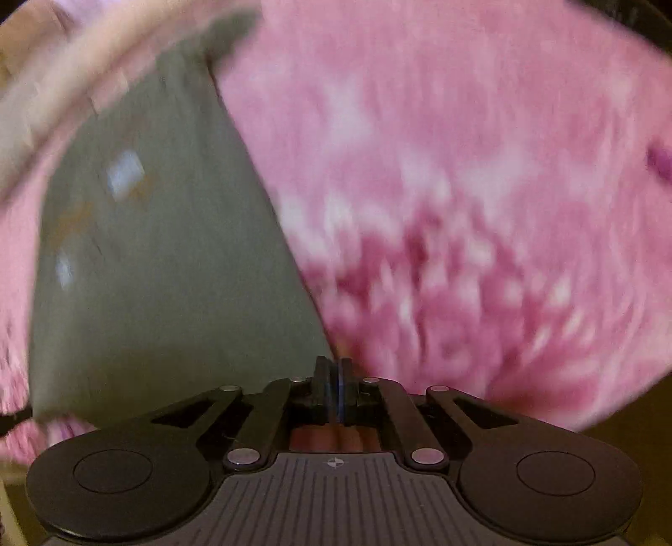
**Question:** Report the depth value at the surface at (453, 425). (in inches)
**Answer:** approx. 2.8 inches

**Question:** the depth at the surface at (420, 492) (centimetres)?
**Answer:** approx. 4.8 centimetres

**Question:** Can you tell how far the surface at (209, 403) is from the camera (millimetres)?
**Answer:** approx. 83 millimetres

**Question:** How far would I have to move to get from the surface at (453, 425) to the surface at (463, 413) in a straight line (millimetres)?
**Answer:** approx. 6 millimetres

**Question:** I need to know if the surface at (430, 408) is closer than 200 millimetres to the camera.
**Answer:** yes

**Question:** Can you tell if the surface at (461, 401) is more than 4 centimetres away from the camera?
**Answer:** yes

